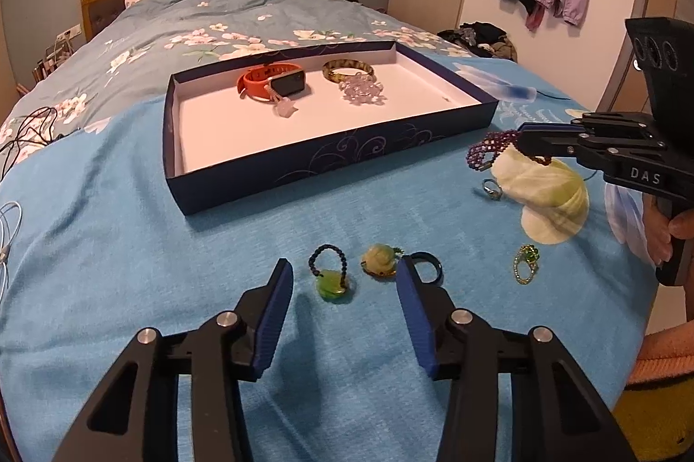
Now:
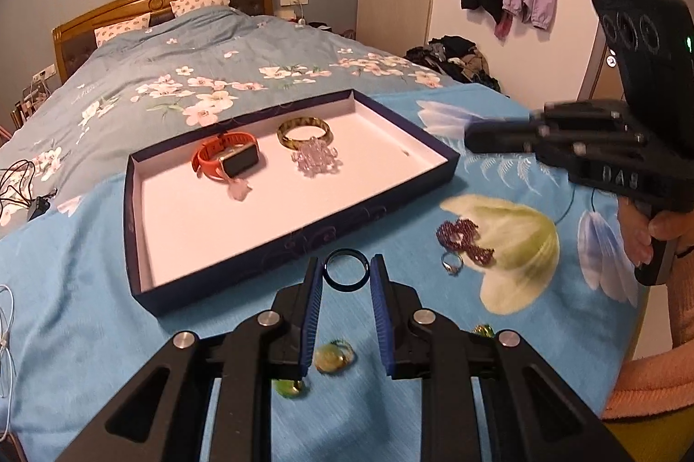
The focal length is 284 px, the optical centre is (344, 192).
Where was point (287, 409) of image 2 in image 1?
[328, 314]
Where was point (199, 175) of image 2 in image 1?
[243, 97]
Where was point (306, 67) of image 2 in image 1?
[340, 33]
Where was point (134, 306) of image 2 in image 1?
[161, 205]
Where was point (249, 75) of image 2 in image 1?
[284, 36]
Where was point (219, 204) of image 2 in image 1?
[263, 119]
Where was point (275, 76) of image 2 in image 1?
[310, 38]
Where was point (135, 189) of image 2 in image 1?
[175, 103]
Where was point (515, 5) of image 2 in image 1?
out of view
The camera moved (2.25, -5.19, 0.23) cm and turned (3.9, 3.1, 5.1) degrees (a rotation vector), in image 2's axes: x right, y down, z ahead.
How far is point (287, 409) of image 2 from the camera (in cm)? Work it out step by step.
In image 1: (328, 314)
Lens distortion: too large to triangulate
Depth by eye ≈ 12.0 cm
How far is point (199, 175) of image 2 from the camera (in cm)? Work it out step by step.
In image 1: (243, 97)
Lens distortion: too large to triangulate
Depth by eye ≈ 26.3 cm
